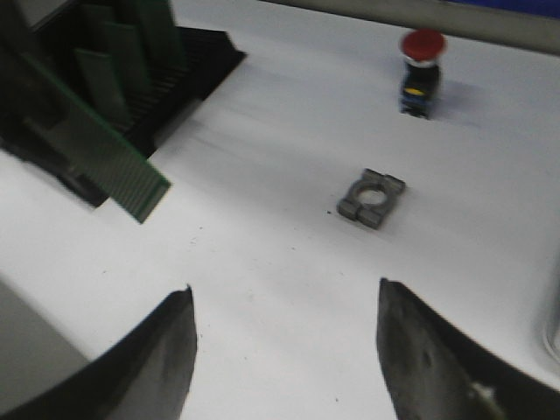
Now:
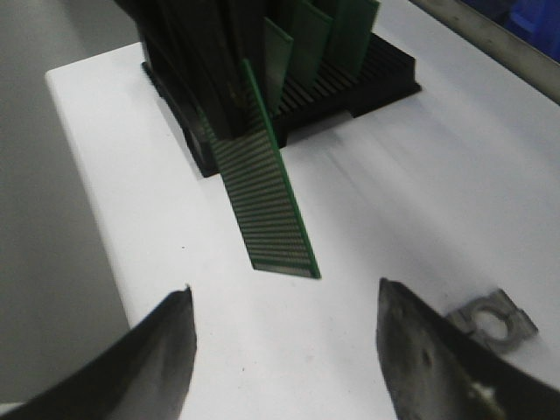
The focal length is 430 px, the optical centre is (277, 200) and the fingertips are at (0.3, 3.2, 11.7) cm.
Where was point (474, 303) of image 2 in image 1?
[353, 188]
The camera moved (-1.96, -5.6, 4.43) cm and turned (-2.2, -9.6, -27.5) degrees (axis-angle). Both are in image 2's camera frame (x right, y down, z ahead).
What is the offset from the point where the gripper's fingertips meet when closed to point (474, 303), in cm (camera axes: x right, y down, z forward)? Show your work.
In image 1: (353, 188)
Lens distortion: small
With the camera's turn undone = (353, 188) rotated by (2.2, 9.6, 27.5) degrees = (428, 227)
Shift in y = 227 − 303 = -76 px
Pixels from centre = 227 − 200 = 27 px
Depth = (focal length × move down − pixels from centre × move ahead) ÷ shift = (430 × (-5.6) − 27 × 4.43) ÷ (-76) = (-2408 − 119.61) ÷ (-76) = -2527.61 ÷ (-76) = 33.3 cm
Right of the camera ≈ 15.1 cm
Down from the camera ≈ 7.9 cm
Offset = (right, down, depth) − fingertips = (15.1, 7.9, 33.3) − (0.3, 3.2, 11.7) = (14.8, 4.7, 21.6) cm
Between the fingers? no
